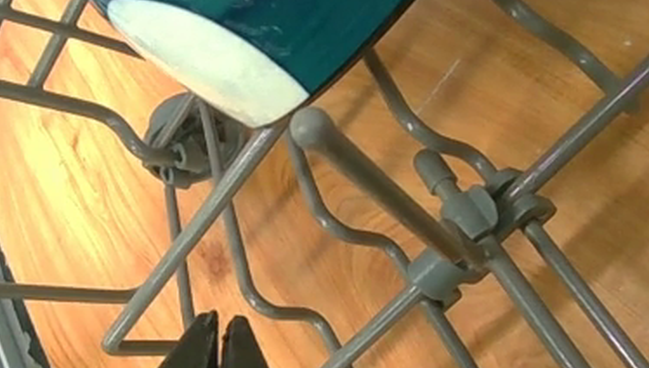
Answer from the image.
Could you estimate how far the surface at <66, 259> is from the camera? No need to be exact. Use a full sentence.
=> Relative to the camera, the surface at <66, 259> sits at a depth of 35 centimeters.
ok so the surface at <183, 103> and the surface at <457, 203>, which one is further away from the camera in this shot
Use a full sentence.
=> Between the surface at <183, 103> and the surface at <457, 203>, the greater distance from the camera belongs to the surface at <183, 103>.
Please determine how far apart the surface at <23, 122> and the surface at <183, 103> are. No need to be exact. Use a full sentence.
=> Going straight from the surface at <23, 122> to the surface at <183, 103> covers 20 centimeters.
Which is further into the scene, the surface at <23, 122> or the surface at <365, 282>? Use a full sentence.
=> As for the surface at <23, 122> and the surface at <365, 282>, the farther away is the surface at <23, 122>.
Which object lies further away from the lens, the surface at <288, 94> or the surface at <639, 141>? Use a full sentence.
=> Comparing how far the surface at <288, 94> and the surface at <639, 141> are from the camera, the farther is the surface at <639, 141>.
